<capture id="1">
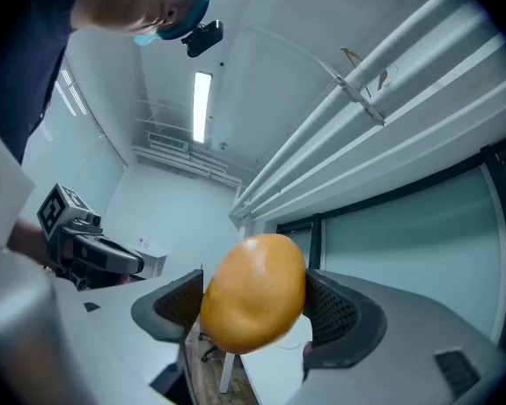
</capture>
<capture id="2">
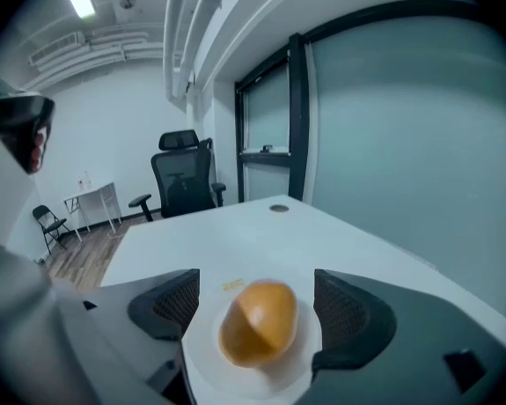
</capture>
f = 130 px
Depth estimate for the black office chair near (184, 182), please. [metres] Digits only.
1.09

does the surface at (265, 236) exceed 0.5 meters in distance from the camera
No.

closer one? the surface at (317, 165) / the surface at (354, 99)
surface at (354, 99)

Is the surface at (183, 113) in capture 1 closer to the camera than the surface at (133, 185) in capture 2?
No.

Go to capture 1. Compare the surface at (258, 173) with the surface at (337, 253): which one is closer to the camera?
surface at (337, 253)

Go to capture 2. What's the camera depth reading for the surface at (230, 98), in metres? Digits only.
1.34

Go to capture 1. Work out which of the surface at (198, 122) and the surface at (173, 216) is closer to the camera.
surface at (198, 122)

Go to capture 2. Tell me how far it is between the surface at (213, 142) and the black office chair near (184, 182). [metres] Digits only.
0.72

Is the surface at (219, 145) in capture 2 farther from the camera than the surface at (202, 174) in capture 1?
No.

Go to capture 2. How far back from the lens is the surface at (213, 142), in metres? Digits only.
1.53

